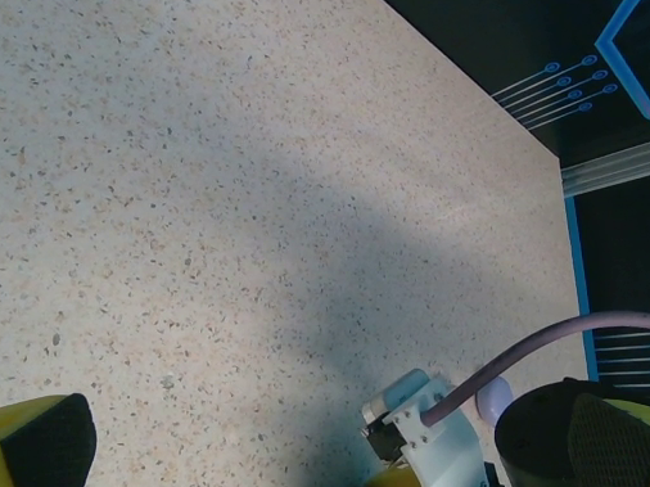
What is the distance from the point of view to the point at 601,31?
577mm

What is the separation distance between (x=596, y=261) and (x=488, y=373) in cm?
70.1

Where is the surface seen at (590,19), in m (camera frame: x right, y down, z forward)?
(0.302, -0.255, 0.562)

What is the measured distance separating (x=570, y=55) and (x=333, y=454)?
1.815 ft

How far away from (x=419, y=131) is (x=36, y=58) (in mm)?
370

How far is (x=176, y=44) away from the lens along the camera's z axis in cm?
33.4

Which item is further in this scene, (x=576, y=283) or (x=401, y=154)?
(x=576, y=283)

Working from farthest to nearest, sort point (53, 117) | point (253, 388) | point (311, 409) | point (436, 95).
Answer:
point (436, 95) → point (311, 409) → point (253, 388) → point (53, 117)

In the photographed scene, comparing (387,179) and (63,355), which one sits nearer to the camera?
(63,355)

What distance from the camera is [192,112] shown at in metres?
0.331

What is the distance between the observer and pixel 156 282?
28.8 cm

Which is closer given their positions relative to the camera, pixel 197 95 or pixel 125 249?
pixel 125 249

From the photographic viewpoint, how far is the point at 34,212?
0.818ft

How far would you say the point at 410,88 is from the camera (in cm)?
54.0

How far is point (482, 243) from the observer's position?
22.72 inches

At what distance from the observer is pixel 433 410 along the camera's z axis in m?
0.244

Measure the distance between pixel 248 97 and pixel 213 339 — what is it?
0.180m

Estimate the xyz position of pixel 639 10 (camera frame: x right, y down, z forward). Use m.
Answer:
(0.349, -0.258, 0.548)

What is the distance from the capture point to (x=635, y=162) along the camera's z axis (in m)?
0.791

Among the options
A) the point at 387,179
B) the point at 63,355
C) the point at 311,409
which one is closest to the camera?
the point at 63,355

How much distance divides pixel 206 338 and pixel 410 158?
0.974 feet

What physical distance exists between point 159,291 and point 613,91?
0.664m

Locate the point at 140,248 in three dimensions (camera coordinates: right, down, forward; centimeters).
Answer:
(-10.5, 0.3, 28.5)
